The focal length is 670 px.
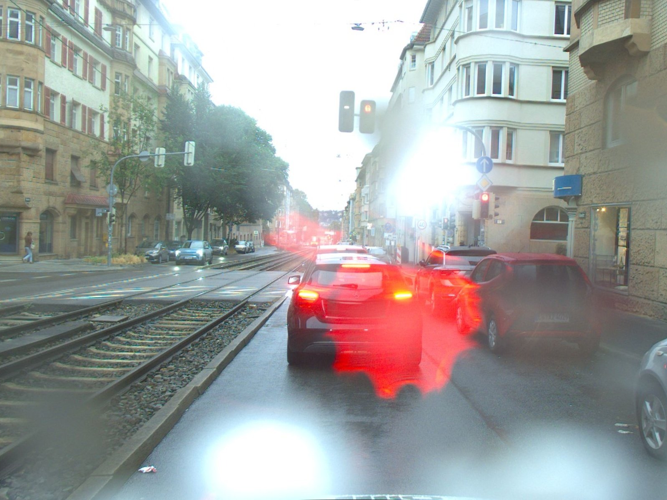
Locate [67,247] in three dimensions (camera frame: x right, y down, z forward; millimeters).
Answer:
(-16031, -143, 41162)

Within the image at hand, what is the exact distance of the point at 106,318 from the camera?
13557 mm

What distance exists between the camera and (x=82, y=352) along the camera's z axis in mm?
10026

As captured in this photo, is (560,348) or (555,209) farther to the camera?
(555,209)

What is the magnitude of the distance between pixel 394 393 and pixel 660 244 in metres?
8.84

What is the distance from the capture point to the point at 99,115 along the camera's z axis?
46315 millimetres

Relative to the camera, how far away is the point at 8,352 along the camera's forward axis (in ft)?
29.8

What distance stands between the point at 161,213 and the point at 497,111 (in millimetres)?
38128

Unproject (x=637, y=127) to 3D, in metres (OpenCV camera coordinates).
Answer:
(6.98, -2.68, 15.25)

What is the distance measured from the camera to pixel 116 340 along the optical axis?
1138 cm

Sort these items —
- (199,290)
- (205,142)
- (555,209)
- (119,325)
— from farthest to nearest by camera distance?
1. (205,142)
2. (555,209)
3. (199,290)
4. (119,325)

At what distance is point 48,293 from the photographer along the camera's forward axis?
1858 centimetres

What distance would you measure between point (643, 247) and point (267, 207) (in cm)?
6555

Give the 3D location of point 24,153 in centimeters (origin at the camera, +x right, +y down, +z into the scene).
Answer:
(-1593, -478, 3523)

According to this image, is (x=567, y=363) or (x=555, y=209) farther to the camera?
(x=555, y=209)

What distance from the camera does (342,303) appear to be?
27.4 ft

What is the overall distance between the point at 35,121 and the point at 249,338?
2924 cm

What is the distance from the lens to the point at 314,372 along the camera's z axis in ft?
27.3

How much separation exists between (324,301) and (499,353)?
309 centimetres

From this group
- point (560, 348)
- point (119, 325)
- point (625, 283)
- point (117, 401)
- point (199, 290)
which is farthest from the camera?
point (199, 290)

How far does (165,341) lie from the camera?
37.8ft

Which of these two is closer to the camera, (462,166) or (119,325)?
(119,325)

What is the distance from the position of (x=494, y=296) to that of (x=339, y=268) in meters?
3.06
